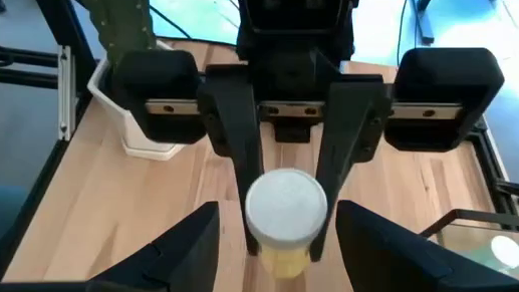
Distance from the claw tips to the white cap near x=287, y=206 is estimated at 0.005 m.
